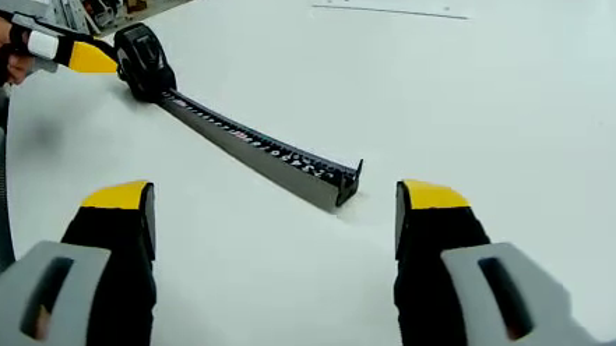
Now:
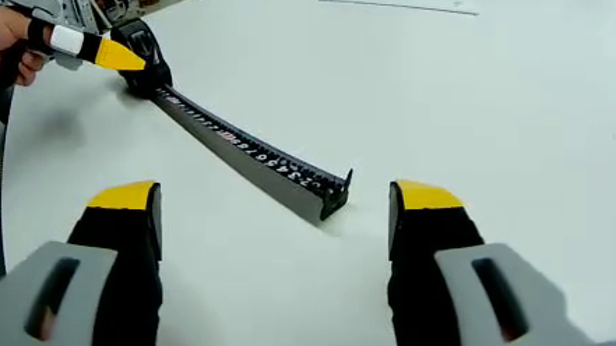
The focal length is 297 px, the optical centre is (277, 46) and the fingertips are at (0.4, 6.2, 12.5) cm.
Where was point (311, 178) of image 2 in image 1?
[323, 170]
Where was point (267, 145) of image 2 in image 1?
[279, 142]
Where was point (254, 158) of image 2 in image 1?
[268, 154]
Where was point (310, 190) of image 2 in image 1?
[325, 180]
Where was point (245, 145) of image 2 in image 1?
[257, 143]
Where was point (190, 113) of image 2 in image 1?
[199, 115]
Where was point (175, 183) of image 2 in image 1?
[179, 182]
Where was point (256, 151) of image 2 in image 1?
[269, 148]
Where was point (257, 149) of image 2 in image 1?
[270, 146]
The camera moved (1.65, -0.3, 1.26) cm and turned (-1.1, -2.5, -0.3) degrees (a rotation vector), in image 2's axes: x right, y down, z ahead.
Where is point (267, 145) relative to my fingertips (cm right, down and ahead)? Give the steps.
Same point in image 1: (279, 142)
Lens distortion: small
With the camera's turn undone = (279, 142) rotated by (1.1, 2.5, 0.3) degrees = (291, 136)
Parallax in x = 291 - 267 = 24 px
Pixels from centre = 291 - 277 = 14 px
Depth = (focal length * move right - pixels from centre * move ahead) / parallax = (297 * 1.65 - 14 * 1.26) / 24 = (490.05 - 17.64) / 24 = 472.41 / 24 = 19.7 cm
Right of the camera ~ -0.7 cm
Down from the camera ~ 6.8 cm
From the fingertips = (right, down, depth) - fingertips = (-0.7, 6.8, 19.7) - (0.4, 6.2, 12.5) = (-1.1, 0.6, 7.2) cm
Between the fingers? no
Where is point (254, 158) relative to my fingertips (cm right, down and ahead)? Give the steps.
Same point in image 1: (268, 154)
Lens distortion: small
With the camera's turn undone = (268, 154) rotated by (1.1, 2.5, 0.3) degrees = (280, 148)
Parallax in x = 280 - 254 = 26 px
Pixels from centre = 280 - 277 = 3 px
Depth = (focal length * move right - pixels from centre * move ahead) / parallax = (297 * 1.65 - 3 * 1.26) / 26 = (490.05 - 3.78) / 26 = 486.27 / 26 = 18.7 cm
Right of the camera ~ -1.5 cm
Down from the camera ~ 7.4 cm
From the fingertips = (right, down, depth) - fingertips = (-1.5, 7.4, 18.7) - (0.4, 6.2, 12.5) = (-1.9, 1.2, 6.2) cm
Between the fingers? no
